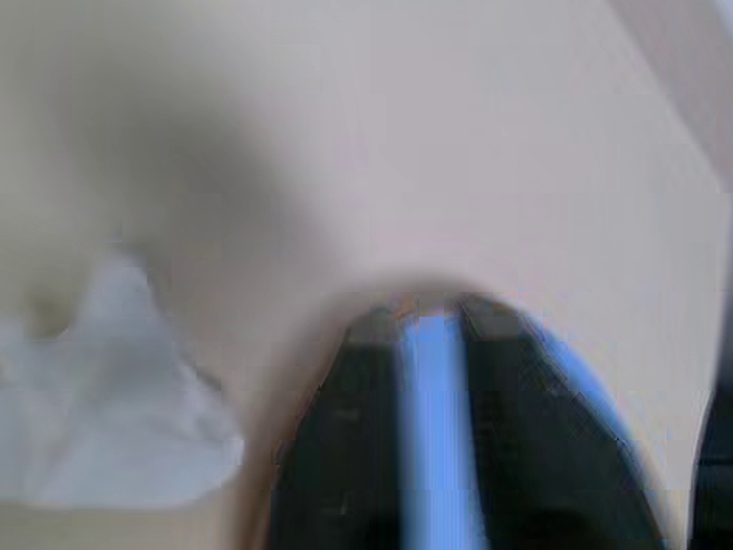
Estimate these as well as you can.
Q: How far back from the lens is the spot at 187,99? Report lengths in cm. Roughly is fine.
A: 20 centimetres
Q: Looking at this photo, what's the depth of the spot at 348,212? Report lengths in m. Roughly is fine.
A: 0.24 metres
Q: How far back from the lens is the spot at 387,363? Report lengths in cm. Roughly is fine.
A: 8 centimetres
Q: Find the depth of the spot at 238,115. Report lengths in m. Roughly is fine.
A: 0.21 metres
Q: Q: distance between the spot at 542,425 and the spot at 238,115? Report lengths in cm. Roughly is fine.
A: 17 centimetres
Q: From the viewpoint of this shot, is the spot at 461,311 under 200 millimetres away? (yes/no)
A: Yes
